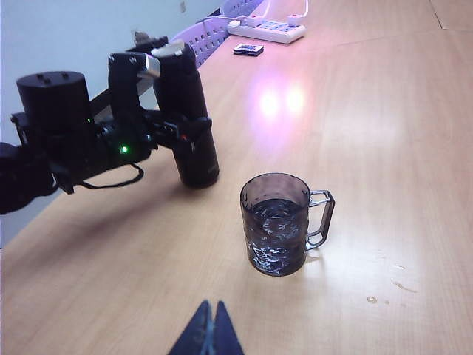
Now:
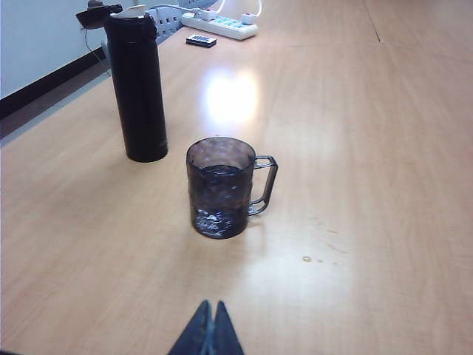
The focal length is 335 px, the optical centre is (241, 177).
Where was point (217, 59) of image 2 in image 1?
[266, 68]
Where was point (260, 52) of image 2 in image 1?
[309, 55]
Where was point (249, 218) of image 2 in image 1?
[307, 253]
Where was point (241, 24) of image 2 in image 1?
[288, 27]
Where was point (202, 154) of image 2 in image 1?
[255, 192]
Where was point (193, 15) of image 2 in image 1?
[239, 22]
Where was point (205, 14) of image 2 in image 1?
[250, 21]
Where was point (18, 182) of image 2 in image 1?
[89, 218]
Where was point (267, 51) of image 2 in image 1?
[317, 53]
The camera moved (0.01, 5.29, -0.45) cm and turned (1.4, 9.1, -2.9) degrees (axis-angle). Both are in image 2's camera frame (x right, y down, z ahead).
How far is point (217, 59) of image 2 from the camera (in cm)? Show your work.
Same point in image 1: (266, 68)
Lens distortion: small
With the camera's turn undone = (266, 68) rotated by (-1.4, -9.1, 2.9) degrees = (218, 77)
Shift in y = 77 − 59 = 18 px
Pixels from centre = 77 − 177 = -100 px
Depth = (focal length × move down − pixels from centre × move ahead) / shift = (335 × 5.29 − (-100) × (-0.45)) / 18 = (1772.15 − 45) / 18 = 1727.15 / 18 = 96.0 cm
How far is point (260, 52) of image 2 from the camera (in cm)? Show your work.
Same point in image 1: (309, 55)
Lens distortion: small
With the camera's turn undone = (309, 55) rotated by (-1.4, -9.1, 2.9) degrees = (260, 69)
Shift in y = 69 − 52 = 17 px
Pixels from centre = 69 − 177 = -108 px
Depth = (focal length × move down − pixels from centre × move ahead) / shift = (335 × 5.29 − (-108) × (-0.45)) / 17 = (1772.15 − 48.6) / 17 = 1723.55 / 17 = 101.4 cm
